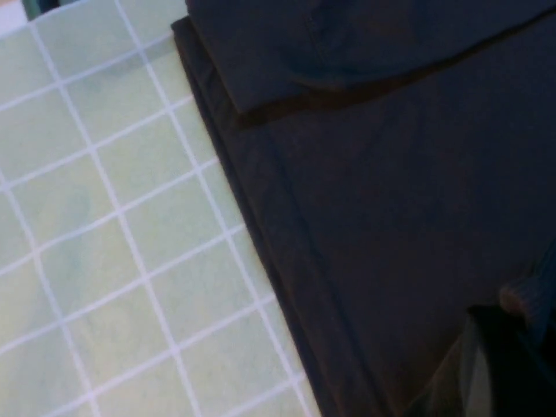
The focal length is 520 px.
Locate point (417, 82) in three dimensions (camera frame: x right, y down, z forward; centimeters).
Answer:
(7.0, -6.3, 26.0)

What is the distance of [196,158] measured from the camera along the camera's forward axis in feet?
0.910

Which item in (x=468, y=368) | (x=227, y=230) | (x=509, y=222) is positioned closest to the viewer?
(x=468, y=368)

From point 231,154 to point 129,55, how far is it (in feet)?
0.279

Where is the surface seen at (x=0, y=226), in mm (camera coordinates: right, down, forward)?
(-142, 9, 279)

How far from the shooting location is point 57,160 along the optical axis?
287 mm

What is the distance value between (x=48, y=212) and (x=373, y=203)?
0.551 ft

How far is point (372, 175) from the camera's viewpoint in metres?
0.257

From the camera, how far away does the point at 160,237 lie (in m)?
0.272

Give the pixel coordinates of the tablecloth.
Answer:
(80, 232)

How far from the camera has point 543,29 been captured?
0.826 feet

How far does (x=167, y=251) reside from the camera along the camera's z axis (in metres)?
0.270

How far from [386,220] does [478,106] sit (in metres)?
0.073

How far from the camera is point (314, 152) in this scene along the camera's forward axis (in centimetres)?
26.4

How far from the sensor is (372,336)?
241mm

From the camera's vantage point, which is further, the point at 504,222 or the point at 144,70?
the point at 144,70

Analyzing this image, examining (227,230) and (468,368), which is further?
(227,230)
